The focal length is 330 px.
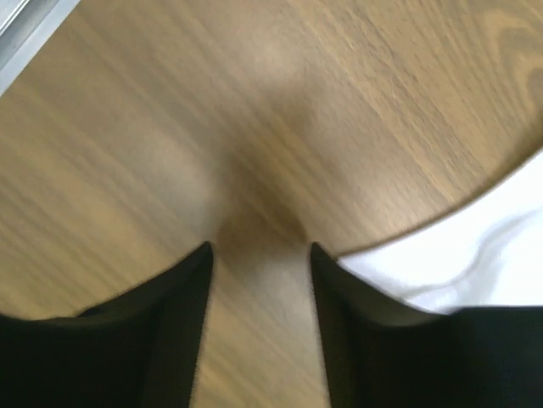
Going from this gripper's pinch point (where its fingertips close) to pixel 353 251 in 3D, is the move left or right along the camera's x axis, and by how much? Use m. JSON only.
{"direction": "right", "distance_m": 0.045}

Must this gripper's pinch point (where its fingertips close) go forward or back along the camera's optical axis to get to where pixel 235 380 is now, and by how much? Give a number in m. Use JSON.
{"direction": "forward", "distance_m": 0.032}

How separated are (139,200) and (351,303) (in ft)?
0.370

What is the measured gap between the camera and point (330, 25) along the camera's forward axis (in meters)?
0.132

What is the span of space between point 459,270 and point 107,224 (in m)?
0.171

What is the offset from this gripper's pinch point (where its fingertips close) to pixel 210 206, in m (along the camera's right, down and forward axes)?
(-0.023, -0.019, 0.005)

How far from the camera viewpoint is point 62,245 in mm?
160

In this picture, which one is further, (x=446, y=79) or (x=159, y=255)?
(x=159, y=255)

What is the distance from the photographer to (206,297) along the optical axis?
0.425 ft

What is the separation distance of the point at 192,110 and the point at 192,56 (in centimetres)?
2.1

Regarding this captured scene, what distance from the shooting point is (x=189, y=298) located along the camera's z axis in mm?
105

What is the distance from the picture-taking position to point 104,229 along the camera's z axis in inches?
6.22

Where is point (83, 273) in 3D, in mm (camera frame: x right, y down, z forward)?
(-95, 33, 165)

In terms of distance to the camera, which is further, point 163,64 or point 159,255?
point 159,255

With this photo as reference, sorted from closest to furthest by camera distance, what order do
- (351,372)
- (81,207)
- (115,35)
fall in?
(351,372)
(115,35)
(81,207)

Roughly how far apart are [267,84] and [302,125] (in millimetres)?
22

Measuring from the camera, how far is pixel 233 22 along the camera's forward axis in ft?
0.435

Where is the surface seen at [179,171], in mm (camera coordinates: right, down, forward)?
(-42, -17, 150)

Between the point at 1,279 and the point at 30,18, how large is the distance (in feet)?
0.407

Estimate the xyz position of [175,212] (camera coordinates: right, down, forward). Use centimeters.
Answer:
(-4.6, 0.2, 15.5)

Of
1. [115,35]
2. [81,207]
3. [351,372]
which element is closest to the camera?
[351,372]

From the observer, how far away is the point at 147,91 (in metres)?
0.140

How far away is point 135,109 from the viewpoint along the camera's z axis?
142 mm

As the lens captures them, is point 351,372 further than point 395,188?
No

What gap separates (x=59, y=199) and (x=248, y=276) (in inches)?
3.78

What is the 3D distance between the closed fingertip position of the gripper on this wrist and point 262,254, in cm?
1.2

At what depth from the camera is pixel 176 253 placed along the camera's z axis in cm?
16.1
